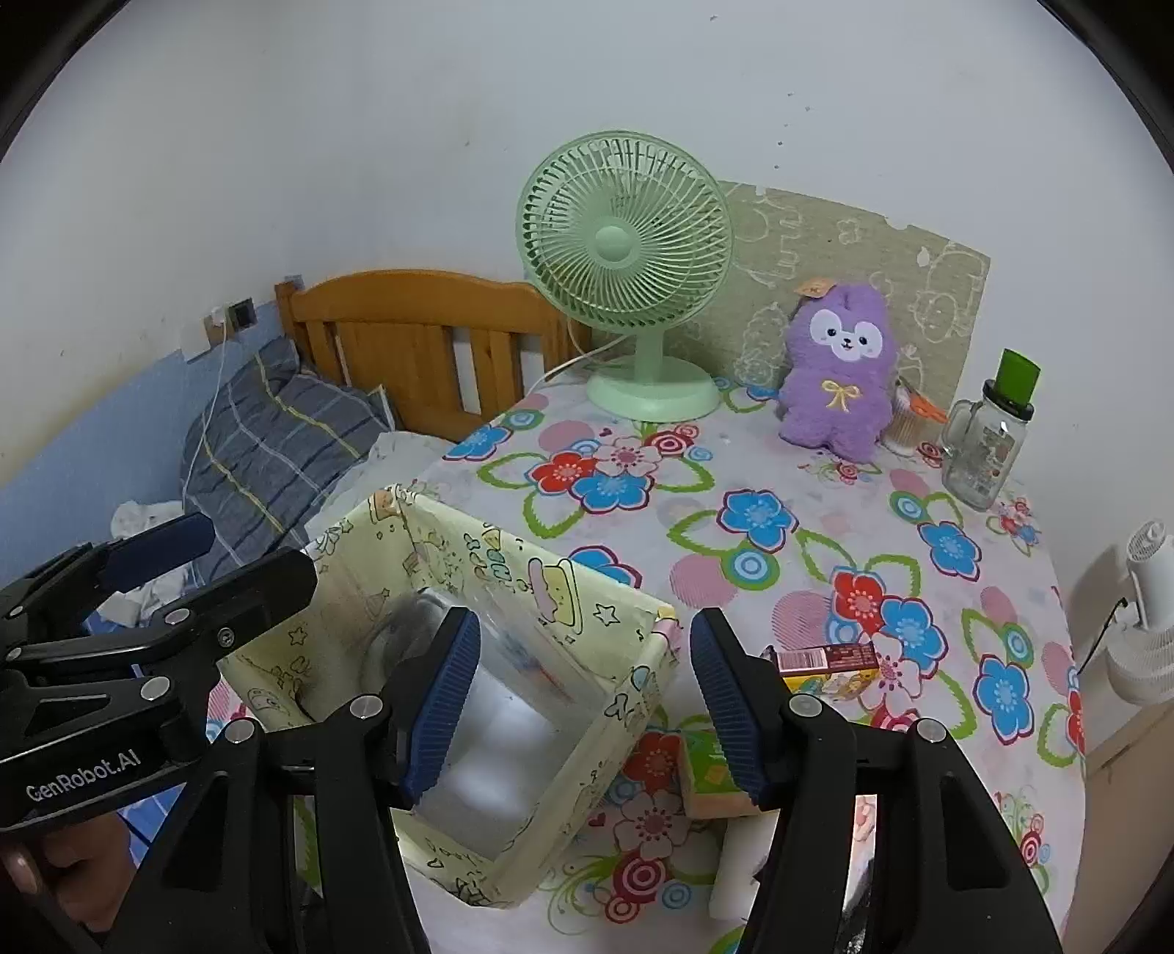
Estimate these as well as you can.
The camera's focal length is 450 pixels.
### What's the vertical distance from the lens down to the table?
0.262 m.

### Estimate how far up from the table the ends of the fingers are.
0.151 m.

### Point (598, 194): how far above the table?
0.258 m.

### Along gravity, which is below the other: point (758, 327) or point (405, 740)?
Point (758, 327).

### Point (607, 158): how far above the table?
0.295 m.

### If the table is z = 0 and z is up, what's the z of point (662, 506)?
0.000 m.

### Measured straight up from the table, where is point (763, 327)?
0.087 m.

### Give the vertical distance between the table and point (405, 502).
0.093 m.

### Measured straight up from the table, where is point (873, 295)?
0.176 m.

